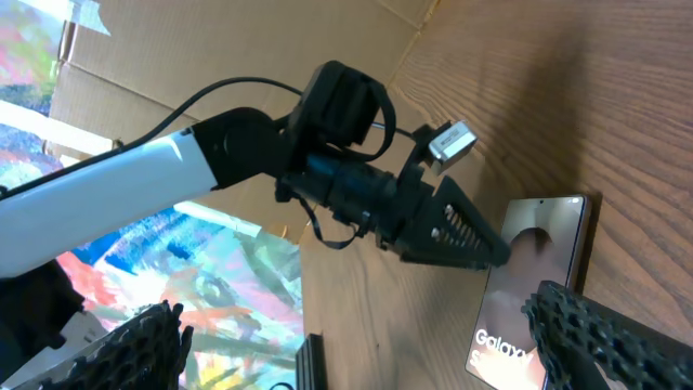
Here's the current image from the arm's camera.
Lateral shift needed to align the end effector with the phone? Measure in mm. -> The lateral move that lines the hand up with the phone is 164 mm right.
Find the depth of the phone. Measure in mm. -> From where the picture was taken, the phone is about 286 mm away.
